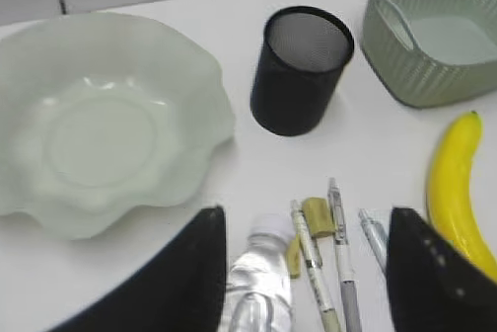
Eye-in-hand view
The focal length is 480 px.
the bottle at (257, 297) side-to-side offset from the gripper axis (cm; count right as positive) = -3
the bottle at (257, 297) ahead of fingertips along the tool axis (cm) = 16
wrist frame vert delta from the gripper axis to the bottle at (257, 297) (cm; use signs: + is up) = -16
